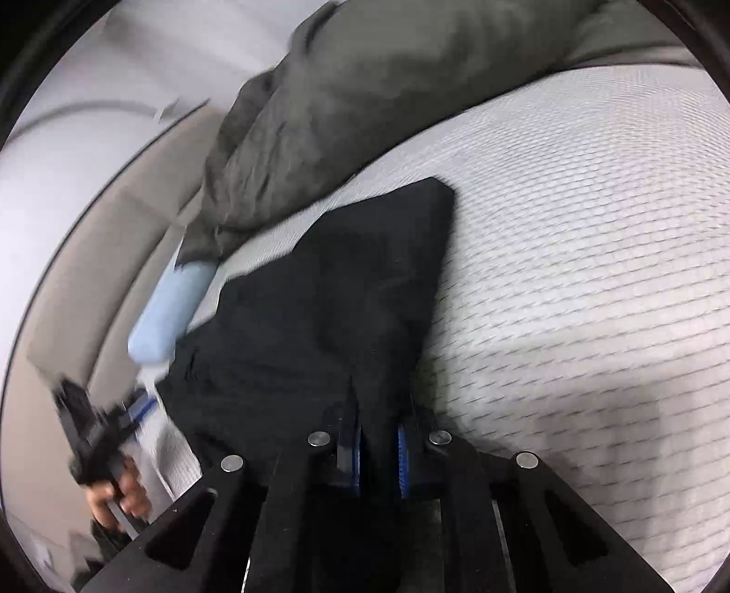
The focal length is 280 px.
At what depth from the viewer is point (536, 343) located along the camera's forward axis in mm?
122

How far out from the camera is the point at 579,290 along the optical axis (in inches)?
4.60

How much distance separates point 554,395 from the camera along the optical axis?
10.3 centimetres

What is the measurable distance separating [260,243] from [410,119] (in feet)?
1.263

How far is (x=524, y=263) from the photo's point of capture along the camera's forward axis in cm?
14.9

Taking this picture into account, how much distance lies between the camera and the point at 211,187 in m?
0.640

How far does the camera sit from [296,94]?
0.376 metres

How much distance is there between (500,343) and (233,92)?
2029mm

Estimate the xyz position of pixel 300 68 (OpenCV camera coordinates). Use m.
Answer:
(-0.109, -0.374, 0.347)

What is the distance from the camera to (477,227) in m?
0.191

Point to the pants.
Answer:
[345,280]

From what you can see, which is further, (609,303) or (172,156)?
(172,156)

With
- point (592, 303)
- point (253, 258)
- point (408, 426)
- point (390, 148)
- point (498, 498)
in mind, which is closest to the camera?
point (498, 498)

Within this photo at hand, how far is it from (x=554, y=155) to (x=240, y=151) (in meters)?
0.625

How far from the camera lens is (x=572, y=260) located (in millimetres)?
127

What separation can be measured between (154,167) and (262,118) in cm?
106.5

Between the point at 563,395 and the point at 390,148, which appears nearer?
the point at 563,395

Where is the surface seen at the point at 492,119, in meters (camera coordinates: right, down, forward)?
(0.147, -0.211, 0.263)
